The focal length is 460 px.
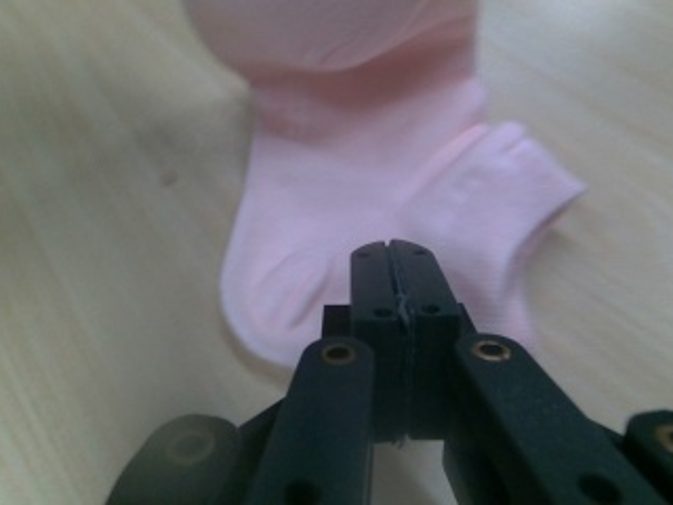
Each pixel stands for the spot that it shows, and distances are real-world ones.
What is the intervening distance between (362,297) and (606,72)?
0.528ft

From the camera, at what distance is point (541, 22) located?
0.644 ft

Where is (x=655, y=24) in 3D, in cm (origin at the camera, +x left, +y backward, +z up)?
(-13.8, -19.2, 9.9)

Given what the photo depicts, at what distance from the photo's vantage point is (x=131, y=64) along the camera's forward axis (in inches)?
7.60

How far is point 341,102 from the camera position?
0.519 ft

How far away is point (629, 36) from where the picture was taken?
0.188 metres

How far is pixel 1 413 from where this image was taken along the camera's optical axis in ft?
0.369

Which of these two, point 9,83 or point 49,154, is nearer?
point 49,154

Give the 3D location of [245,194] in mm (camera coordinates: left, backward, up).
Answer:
(29, -145, 18)

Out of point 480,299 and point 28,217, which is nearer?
point 480,299

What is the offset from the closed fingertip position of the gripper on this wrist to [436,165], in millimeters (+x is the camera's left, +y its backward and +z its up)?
(-15, -9, 30)

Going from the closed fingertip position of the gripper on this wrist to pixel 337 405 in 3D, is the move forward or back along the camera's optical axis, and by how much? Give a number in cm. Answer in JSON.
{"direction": "back", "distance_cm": 5.5}

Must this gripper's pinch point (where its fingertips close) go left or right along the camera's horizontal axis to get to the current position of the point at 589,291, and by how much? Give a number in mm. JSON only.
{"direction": "right", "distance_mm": 57}

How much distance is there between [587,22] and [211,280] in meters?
0.192

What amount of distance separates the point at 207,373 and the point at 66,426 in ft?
0.113

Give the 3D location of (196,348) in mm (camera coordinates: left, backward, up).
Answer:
(36, -119, -25)

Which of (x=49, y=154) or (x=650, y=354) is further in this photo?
(x=49, y=154)

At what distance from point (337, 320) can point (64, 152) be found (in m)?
0.136

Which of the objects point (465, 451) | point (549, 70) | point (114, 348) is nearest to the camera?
point (465, 451)

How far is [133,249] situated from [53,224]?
0.099 ft

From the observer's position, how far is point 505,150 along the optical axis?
0.110 meters

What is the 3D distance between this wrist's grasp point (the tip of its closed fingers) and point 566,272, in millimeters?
54

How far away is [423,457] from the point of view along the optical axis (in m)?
0.100

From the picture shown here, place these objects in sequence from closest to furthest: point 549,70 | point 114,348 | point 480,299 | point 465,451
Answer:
1. point 465,451
2. point 480,299
3. point 114,348
4. point 549,70

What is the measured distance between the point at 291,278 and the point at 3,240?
0.328 ft

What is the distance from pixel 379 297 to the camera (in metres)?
0.076

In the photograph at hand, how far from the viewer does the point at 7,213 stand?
149 mm
